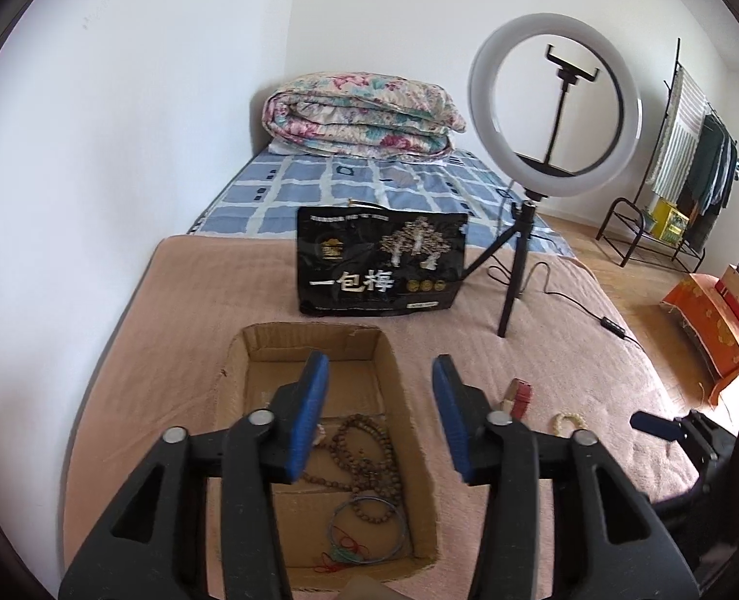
Q: Where in the image can you see the red watch? If it isn't there, say 'absent'.
A: x=519, y=396
Q: Find a tripod and give the pixel. If it isn't there, say 'absent'.
A: x=518, y=258
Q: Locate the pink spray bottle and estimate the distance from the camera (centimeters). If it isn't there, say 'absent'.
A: absent
Q: Point to the folded quilt. If it isn't there, say 'absent'.
A: x=361, y=116
Q: How far is pixel x=215, y=443 from me, looking through this camera?
A: Approx. 6.8 centimeters
Q: Point to a black snack bag, then give the depth in centimeters. If it isn't there, say 'absent'.
A: x=380, y=265, 40.3 centimeters
